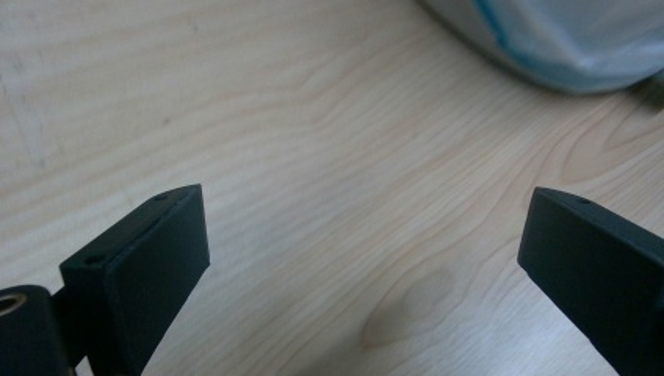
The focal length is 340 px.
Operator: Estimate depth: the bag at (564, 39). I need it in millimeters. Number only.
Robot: 160
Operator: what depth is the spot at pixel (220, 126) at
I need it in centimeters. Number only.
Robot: 16.9
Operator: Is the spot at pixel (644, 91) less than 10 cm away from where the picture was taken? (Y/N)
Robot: N
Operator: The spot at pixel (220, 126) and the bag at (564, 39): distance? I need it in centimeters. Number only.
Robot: 17.1
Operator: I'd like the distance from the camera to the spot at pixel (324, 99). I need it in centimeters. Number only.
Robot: 18.2
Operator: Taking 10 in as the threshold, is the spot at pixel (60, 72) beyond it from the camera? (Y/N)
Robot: N
